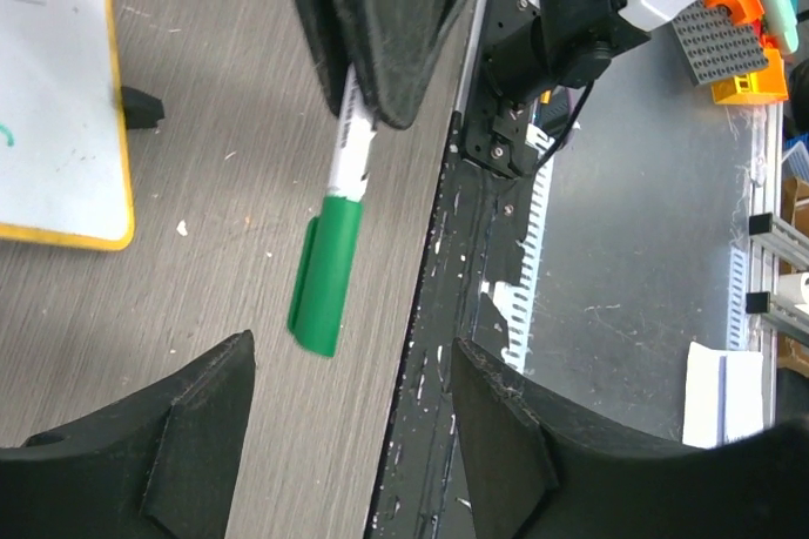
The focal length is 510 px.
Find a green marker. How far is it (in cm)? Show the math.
Pixel: (323, 270)
Opposite edges: (308, 349), (361, 92)
Apparent size = √((361 − 308)² + (349 − 92)²) = 262 px
Actual size ≈ 6.6 cm
Depth = focal length × actual size / apparent size = 510 × 6.6 / 262 = 12.8 cm
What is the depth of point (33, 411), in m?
0.293
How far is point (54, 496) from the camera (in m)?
0.053
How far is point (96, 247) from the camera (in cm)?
27.6
